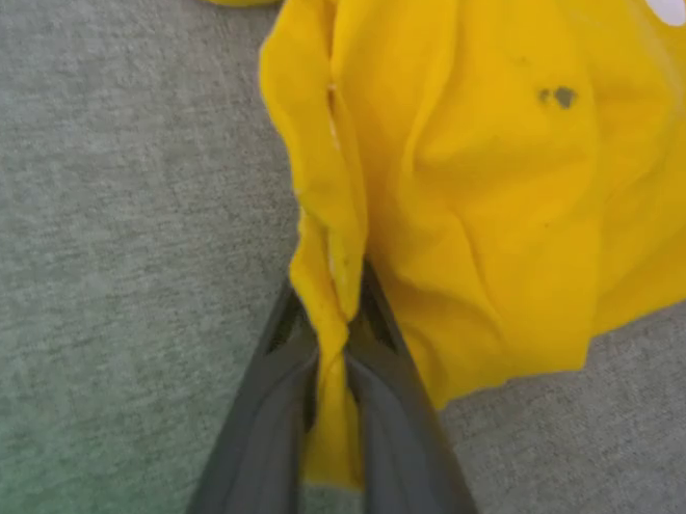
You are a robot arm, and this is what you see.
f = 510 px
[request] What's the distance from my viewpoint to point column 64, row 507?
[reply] 8.4 cm
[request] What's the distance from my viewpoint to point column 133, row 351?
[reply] 9.1 cm
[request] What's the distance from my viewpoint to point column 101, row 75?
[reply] 9.9 cm
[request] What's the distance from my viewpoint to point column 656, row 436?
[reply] 12.4 cm
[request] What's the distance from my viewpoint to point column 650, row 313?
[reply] 12.9 cm
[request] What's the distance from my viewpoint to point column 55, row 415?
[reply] 8.6 cm
